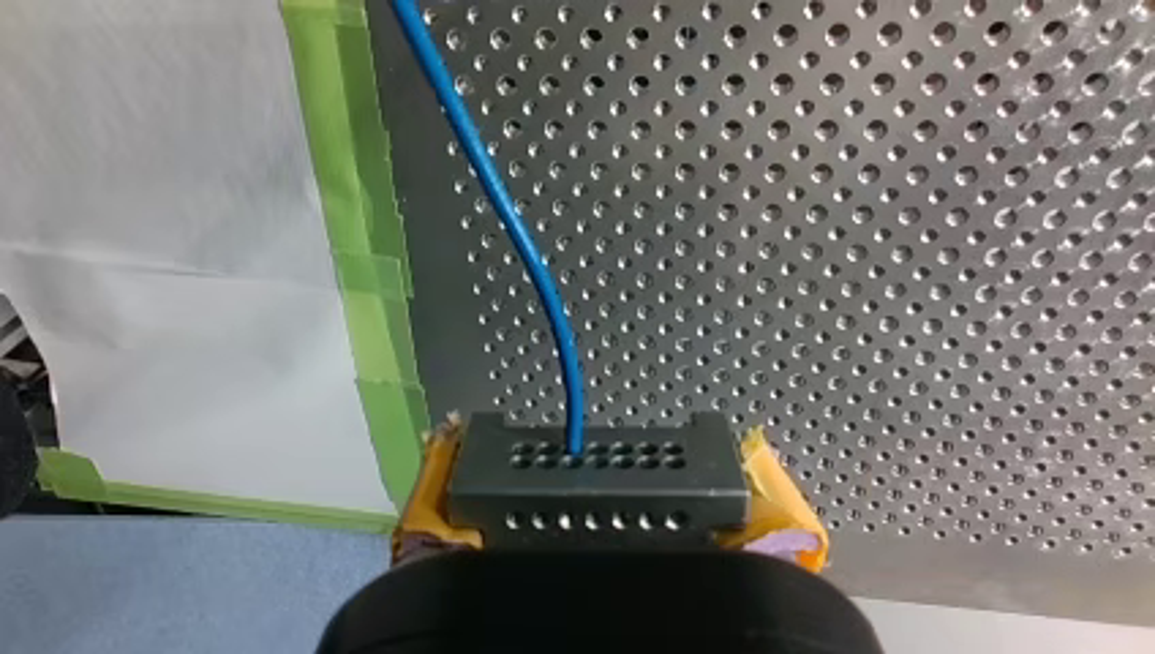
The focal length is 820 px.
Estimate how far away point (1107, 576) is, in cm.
48.3
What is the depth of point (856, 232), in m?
0.380
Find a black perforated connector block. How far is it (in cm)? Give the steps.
Pixel: (652, 491)
Edge pixels: (450, 480), (742, 480)
Apparent size = 742 - 450 = 292 px
Real size ≈ 4.0 cm
Depth = focal length · real size / apparent size = 820 · 4.0 / 292 = 11.2 cm
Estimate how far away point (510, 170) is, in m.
0.394
